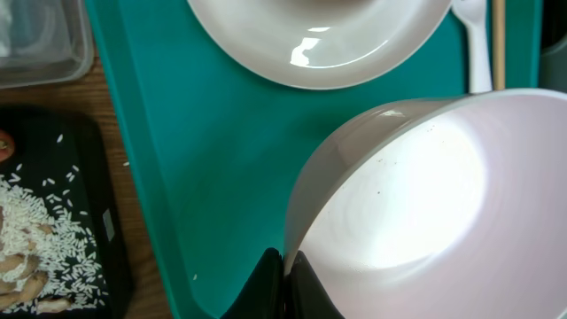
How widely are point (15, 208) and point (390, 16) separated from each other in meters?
0.315

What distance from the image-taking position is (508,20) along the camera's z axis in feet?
0.676

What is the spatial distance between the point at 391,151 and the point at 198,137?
151mm

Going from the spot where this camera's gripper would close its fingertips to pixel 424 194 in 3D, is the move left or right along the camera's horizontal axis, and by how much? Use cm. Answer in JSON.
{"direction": "right", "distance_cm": 6.3}

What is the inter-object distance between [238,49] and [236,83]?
1.03 inches

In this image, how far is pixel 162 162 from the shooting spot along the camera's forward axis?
222 millimetres

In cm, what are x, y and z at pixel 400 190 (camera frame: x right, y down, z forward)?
(5.0, 1.3, 12.4)

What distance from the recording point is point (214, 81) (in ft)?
0.689

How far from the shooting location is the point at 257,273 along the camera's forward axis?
0.244 feet

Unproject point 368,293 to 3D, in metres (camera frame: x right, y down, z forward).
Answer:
(0.040, 0.063, 0.136)

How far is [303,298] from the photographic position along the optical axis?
62 mm

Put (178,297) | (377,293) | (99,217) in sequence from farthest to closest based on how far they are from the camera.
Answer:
(178,297) > (99,217) > (377,293)

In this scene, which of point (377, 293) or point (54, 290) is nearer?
point (377, 293)

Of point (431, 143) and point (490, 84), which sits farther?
point (490, 84)

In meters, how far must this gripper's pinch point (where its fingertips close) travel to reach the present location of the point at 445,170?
0.081

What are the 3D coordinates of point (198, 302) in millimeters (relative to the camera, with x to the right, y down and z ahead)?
(-76, 126, 253)

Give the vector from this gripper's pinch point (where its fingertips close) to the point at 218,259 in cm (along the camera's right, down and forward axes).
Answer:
(-5.5, 5.0, 14.8)

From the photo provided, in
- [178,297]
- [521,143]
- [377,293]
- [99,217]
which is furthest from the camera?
[178,297]

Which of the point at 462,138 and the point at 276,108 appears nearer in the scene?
the point at 462,138

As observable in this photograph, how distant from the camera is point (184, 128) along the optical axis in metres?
0.217

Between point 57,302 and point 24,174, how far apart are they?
113 mm

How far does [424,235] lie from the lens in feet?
0.447

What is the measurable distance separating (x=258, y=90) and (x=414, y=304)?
0.164m

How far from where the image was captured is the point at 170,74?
207 millimetres

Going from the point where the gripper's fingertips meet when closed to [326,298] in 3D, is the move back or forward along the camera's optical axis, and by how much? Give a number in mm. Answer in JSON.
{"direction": "back", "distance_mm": 33}

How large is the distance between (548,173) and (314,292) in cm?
10.1

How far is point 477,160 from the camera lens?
121mm
